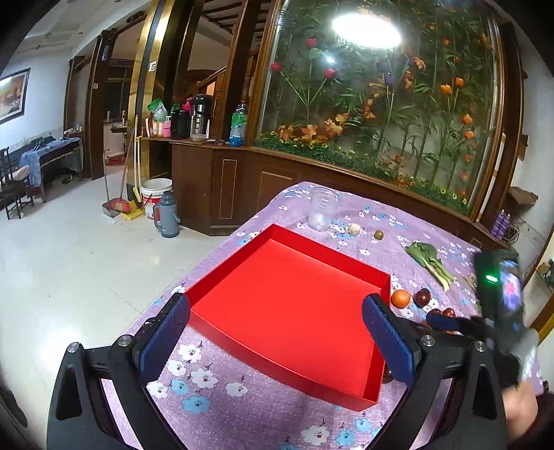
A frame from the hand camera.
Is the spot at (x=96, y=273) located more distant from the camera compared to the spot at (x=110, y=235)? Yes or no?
No.
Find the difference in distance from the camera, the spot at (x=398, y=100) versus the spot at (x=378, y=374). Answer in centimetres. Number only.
84.3
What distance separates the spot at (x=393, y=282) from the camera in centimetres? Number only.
35.8
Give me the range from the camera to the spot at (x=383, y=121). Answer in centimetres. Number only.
113.0
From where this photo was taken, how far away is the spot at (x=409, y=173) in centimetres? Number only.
123.2
